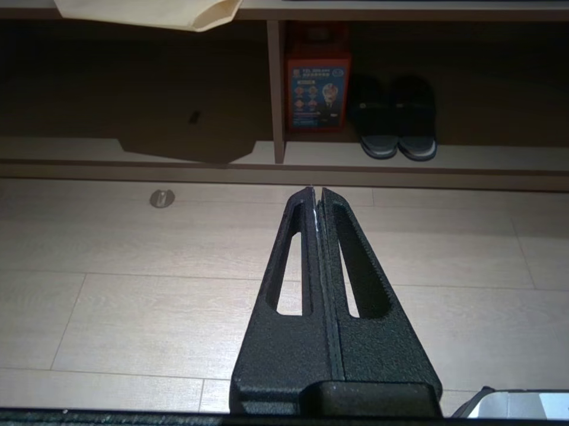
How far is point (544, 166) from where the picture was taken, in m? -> ~0.859 m
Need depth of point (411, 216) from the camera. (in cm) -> ~87.8 cm
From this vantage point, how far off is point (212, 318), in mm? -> ~747 mm
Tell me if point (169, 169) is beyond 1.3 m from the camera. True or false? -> false
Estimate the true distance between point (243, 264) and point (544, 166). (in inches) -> ~27.7 in
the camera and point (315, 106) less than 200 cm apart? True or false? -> true
